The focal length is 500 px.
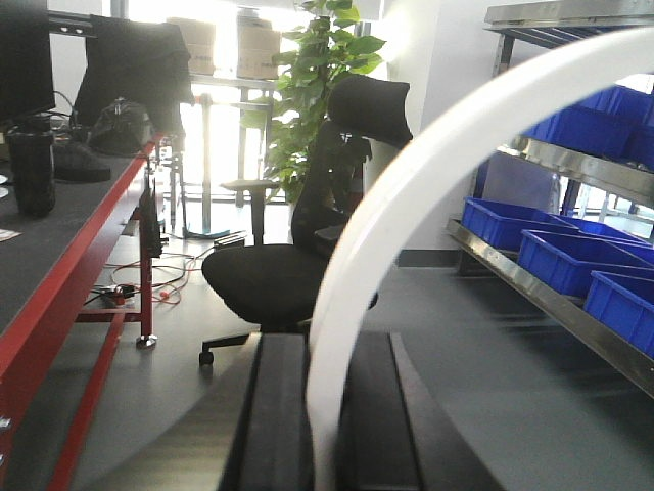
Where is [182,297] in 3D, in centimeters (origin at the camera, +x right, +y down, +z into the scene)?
(-62.2, 35.0, 236.7)

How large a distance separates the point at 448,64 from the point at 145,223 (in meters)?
1.695

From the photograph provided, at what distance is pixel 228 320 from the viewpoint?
2213mm

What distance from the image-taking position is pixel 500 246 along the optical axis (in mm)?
2351

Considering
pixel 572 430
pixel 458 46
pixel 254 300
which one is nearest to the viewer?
pixel 254 300

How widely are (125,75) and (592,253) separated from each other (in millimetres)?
2139

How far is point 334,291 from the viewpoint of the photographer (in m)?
0.087

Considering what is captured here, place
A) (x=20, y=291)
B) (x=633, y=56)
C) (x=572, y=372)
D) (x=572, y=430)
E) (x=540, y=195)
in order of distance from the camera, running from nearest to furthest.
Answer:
1. (x=633, y=56)
2. (x=20, y=291)
3. (x=572, y=430)
4. (x=572, y=372)
5. (x=540, y=195)

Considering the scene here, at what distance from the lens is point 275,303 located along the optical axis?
156.8 centimetres

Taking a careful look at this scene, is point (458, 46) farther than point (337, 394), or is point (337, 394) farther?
point (458, 46)

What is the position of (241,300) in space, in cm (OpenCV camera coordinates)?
(-23.5, 24.9, 161.7)

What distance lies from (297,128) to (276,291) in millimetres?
1443

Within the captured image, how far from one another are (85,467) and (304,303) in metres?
0.768

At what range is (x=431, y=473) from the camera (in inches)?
2.72

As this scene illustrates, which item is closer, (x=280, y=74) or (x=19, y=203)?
(x=19, y=203)

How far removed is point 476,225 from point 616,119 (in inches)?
29.36

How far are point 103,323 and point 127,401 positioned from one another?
0.508 meters

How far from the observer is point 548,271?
6.667 feet

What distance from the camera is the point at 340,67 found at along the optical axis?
9.681 ft

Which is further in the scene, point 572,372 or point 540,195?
point 540,195

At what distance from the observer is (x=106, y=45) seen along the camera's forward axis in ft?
6.212

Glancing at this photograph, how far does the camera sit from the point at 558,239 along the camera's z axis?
2242mm

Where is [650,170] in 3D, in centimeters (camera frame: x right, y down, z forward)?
(136.3, -21.3, 205.4)
